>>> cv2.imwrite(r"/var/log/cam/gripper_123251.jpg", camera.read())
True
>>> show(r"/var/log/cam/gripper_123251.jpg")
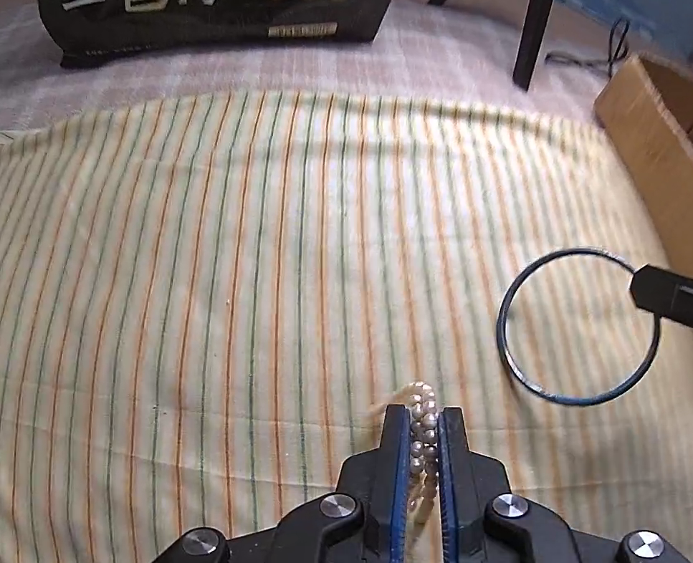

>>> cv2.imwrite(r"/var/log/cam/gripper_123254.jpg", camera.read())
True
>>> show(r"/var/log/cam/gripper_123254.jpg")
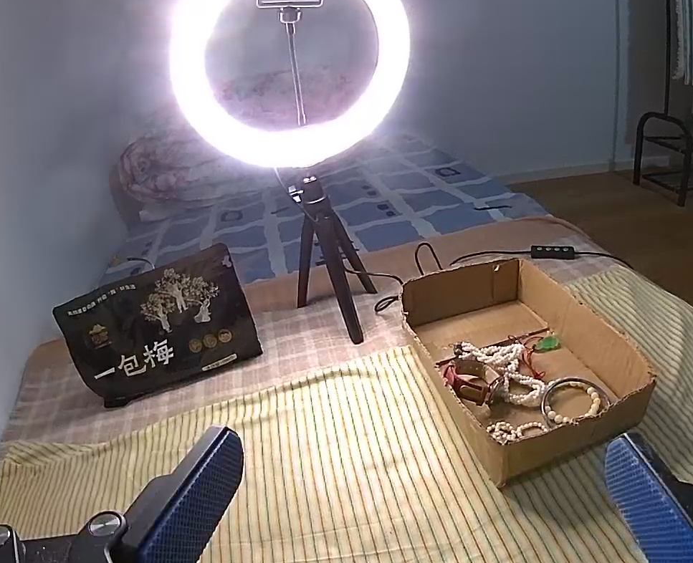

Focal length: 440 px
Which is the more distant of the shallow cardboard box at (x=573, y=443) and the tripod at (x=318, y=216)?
The tripod.
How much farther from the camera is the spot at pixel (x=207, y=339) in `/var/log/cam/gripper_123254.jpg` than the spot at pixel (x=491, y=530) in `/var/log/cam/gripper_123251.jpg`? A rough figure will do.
0.44 m.
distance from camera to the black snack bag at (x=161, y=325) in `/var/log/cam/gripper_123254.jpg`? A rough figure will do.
Roughly 0.49 m.
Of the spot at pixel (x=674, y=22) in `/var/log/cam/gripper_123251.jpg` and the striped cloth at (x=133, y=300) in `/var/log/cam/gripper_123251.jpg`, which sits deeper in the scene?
The spot at pixel (x=674, y=22) in `/var/log/cam/gripper_123251.jpg`.
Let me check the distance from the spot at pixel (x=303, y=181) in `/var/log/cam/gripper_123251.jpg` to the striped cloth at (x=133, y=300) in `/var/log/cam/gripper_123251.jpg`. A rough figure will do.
Roughly 0.10 m.
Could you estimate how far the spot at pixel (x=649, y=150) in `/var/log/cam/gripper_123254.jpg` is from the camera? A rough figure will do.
Roughly 1.92 m.
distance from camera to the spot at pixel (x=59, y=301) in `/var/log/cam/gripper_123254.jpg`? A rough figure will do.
Roughly 0.76 m.
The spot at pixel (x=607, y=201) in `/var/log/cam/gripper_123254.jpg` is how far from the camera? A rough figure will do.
Roughly 1.63 m.
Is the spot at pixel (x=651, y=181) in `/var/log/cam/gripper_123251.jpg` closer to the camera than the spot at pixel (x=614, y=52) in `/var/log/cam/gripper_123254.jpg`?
Yes.
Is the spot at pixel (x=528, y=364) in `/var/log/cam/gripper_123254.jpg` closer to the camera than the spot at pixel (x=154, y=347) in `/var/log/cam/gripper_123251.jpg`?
No.
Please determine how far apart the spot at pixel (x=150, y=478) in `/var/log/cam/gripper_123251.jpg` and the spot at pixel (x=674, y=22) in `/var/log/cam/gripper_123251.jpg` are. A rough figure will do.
Roughly 2.28 m.
